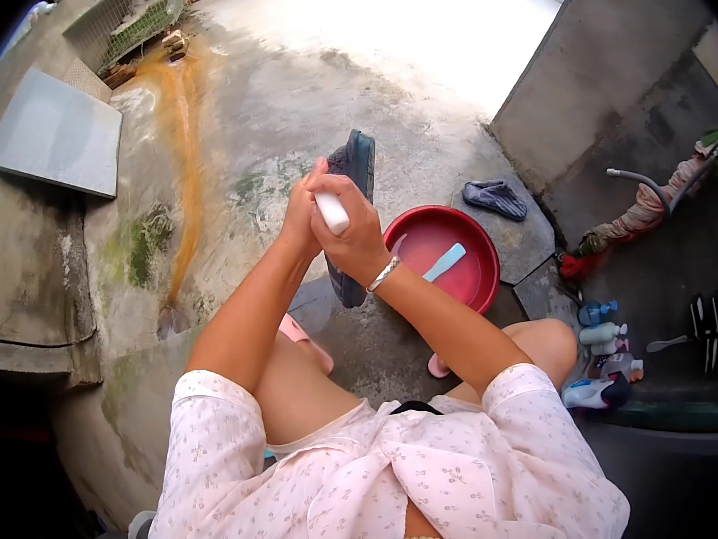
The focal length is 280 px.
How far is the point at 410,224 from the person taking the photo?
2.654ft

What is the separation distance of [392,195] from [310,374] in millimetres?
765

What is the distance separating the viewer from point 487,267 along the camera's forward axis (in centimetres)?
79.6

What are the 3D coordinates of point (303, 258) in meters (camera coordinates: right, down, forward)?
(-0.070, -0.014, 0.345)

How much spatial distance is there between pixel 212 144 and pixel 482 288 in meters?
1.224

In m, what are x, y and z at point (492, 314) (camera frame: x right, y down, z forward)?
(0.434, 0.149, 0.825)

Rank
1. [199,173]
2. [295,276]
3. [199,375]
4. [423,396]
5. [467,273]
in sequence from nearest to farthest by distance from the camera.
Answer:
1. [199,375]
2. [295,276]
3. [423,396]
4. [467,273]
5. [199,173]

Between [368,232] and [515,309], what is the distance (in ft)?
2.576

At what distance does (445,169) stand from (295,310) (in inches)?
31.09

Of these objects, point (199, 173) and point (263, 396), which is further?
point (199, 173)

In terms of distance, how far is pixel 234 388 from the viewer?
0.267 metres

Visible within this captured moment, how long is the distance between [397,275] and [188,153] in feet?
3.925

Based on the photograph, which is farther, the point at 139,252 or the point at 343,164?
the point at 139,252

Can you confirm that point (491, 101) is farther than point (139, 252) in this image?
Yes

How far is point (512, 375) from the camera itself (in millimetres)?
261

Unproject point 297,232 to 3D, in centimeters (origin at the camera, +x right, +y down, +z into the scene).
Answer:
(-7.7, -4.5, 33.6)

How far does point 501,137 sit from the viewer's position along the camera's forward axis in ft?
3.313

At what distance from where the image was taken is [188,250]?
955 millimetres

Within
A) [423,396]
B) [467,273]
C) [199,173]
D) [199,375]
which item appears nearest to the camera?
[199,375]

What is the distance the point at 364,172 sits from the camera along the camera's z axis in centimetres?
36.7

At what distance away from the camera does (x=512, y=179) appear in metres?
0.994

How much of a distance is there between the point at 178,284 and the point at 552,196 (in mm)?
1545

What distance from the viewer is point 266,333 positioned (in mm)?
314
